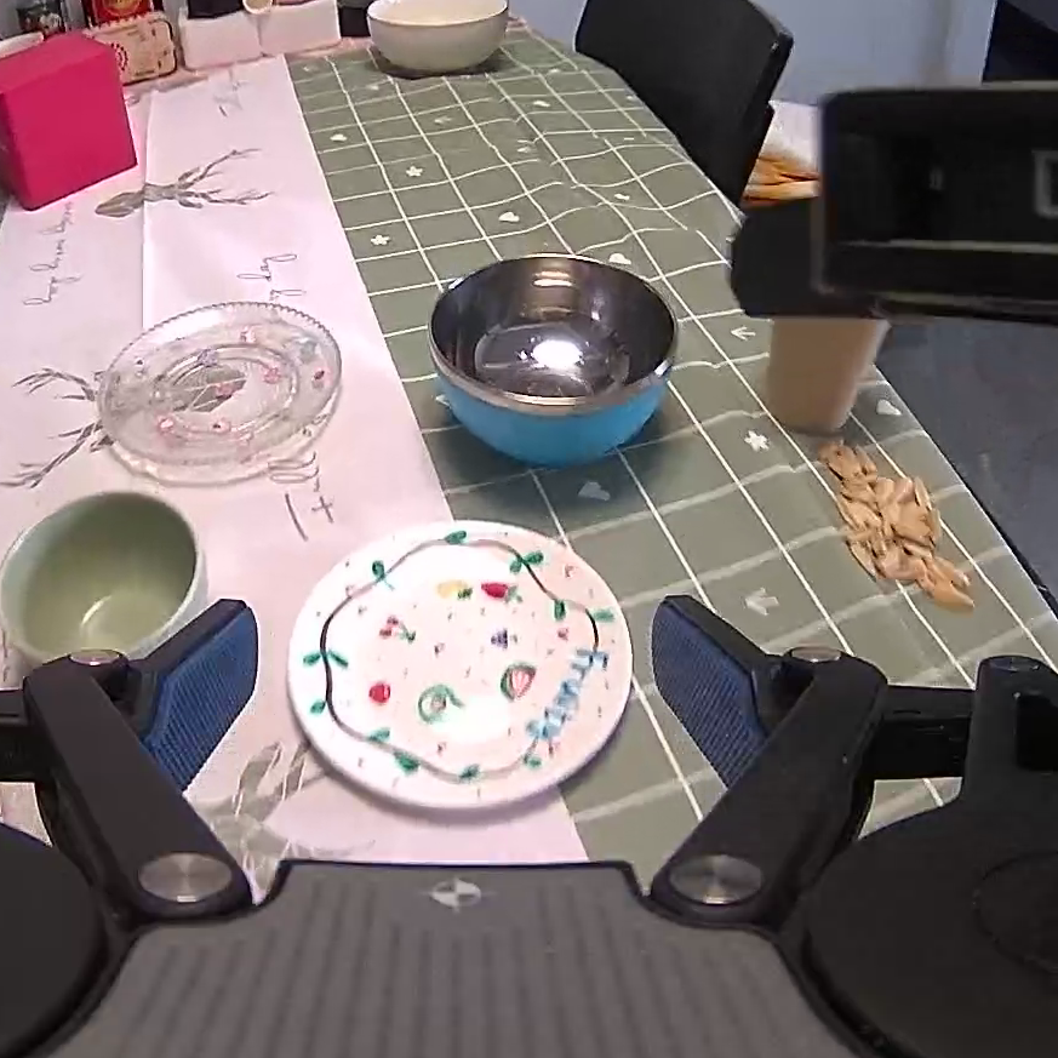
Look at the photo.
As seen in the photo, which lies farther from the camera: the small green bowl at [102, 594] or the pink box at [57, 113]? the pink box
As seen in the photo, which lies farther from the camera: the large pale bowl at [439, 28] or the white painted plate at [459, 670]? the large pale bowl
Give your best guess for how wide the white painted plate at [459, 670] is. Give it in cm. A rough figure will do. 14 cm
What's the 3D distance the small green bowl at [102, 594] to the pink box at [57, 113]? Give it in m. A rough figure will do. 0.49 m
